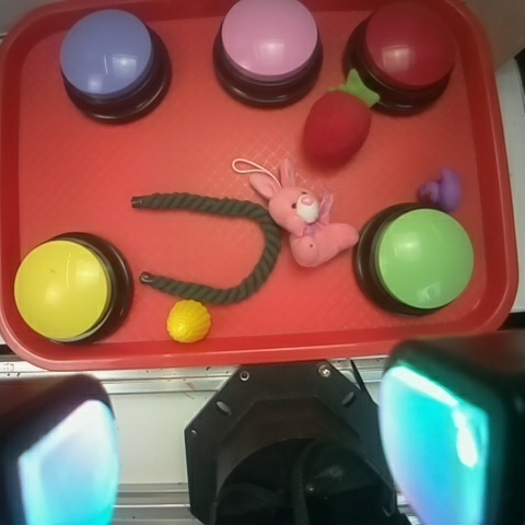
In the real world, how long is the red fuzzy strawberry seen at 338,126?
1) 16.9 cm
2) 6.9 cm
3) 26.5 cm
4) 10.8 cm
2)
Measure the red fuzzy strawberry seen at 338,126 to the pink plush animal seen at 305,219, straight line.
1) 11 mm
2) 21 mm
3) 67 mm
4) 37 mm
3)
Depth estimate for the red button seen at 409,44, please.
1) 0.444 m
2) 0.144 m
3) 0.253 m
3)
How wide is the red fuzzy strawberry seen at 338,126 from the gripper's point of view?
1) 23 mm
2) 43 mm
2)
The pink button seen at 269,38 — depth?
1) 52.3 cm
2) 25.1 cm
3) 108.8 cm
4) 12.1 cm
2)
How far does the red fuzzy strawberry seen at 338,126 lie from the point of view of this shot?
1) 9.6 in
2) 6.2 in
1)
